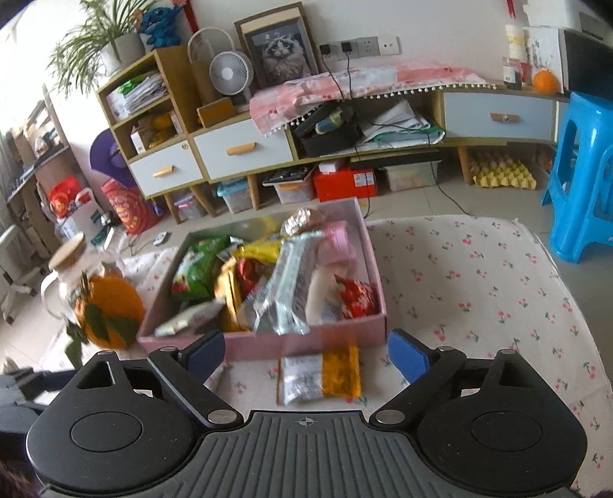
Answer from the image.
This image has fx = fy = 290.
Q: I need to know: is the spot at pixel column 193, row 86 over 2000 mm from the camera? (yes/no)
A: No.
Q: Where in the image can you see a small fan?
A: column 230, row 75
Q: i need the depth for the tiled floor seen at column 421, row 202
Reply in plain English.
A: Measured from the camera, the tiled floor seen at column 421, row 202 is 945 mm away.
